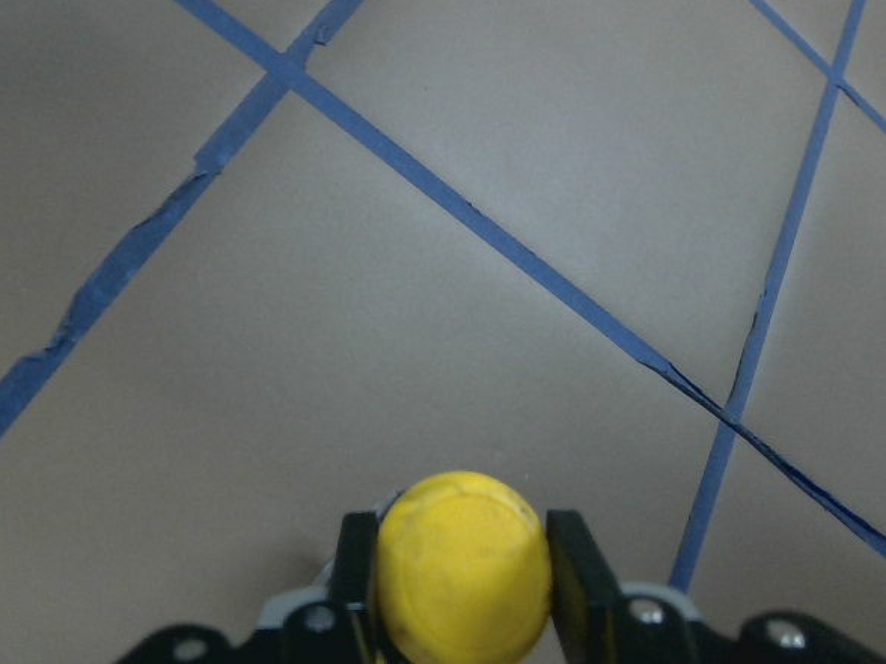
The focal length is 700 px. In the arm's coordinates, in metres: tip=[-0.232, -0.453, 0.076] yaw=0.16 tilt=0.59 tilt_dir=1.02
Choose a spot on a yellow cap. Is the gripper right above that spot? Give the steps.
Yellow cap: at (463, 574)
Spot straight below the gripper: (460, 554)
Offset right in the image ~ -0.007 m
Offset up in the image ~ -0.004 m
Image right, in the arm's axes = (cos(yaw), sin(yaw)) = (cos(0.16), sin(0.16)) = (0.987, 0.159)
Image up, in the arm's axes = (-sin(yaw), cos(yaw)) = (-0.159, 0.987)
Move = offset right * image right + offset up * image up = -0.007 * (0.987, 0.159) + (-0.004) * (-0.159, 0.987) = (-0.006, -0.005) m
New position = tip + move = (-0.232, -0.453) + (-0.006, -0.005) = (-0.238, -0.458) m
Distance to move = sqrt((-0.006)**2 + (-0.005)**2) = 0.008 m
Lined up (within 0.02 m)? 0.008 < 0.02, so yes
